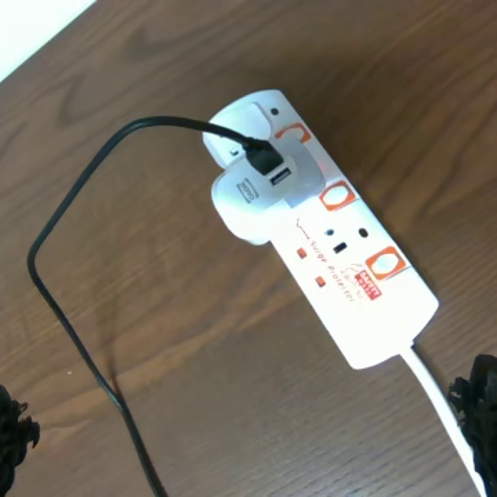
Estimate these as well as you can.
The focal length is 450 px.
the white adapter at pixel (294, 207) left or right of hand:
right
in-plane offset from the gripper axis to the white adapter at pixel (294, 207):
right by 4.1 centimetres, down by 2.1 centimetres
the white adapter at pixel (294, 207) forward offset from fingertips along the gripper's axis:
18.6 centimetres
